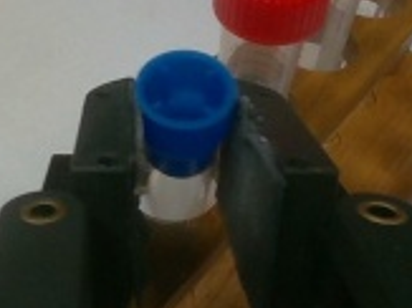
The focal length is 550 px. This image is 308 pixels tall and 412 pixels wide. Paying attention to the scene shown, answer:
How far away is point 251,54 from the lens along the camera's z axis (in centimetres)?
8.7

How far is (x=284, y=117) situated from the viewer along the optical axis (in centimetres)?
8.8

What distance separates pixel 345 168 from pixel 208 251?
129 mm

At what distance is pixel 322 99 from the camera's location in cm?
14.1

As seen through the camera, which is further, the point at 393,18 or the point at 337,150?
the point at 337,150

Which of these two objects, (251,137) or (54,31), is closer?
(251,137)

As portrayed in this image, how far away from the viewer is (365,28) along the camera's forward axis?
6.25 inches

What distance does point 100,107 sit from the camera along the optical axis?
0.292 feet

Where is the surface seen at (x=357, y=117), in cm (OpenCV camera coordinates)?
(6.0, -1.5, 23.3)

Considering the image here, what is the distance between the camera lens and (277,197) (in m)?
0.077

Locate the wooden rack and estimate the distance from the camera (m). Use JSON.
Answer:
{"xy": [400, 99], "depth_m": 0.241}

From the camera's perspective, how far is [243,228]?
0.294 ft

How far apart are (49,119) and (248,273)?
17.0 cm

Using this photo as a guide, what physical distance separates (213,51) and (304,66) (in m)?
0.131

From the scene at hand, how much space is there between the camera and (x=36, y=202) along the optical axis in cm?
6.9

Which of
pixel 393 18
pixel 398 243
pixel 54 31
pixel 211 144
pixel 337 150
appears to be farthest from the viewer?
pixel 54 31

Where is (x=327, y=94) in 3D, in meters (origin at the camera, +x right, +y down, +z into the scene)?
(0.030, -0.015, 0.143)

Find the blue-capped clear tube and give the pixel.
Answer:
[185, 119]
